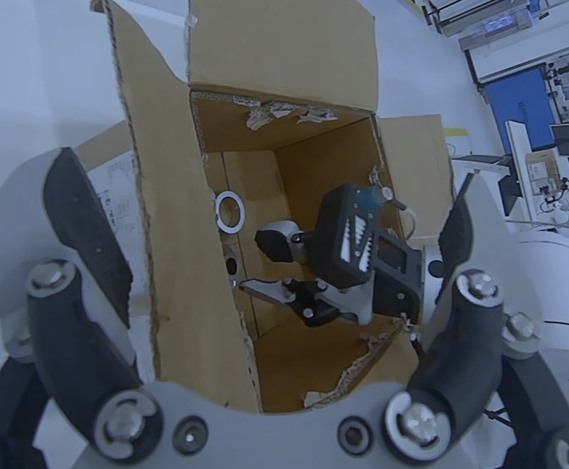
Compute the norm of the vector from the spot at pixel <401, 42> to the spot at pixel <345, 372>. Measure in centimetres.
Straight line: 344.8 cm.
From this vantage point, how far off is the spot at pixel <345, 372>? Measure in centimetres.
The spot at pixel <345, 372> sits about 35.3 cm away.
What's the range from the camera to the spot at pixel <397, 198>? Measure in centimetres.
The depth is 47.2 cm.
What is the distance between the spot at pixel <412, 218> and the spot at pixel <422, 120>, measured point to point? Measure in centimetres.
It comes to 14.2 cm.
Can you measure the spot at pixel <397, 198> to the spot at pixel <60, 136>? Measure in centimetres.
Somewhere around 36.6 cm.
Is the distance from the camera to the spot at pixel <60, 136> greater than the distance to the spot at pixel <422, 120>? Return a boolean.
false
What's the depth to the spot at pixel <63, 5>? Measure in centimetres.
About 33.6 cm from the camera.
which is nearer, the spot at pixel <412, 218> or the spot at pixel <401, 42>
The spot at pixel <412, 218> sits closer.
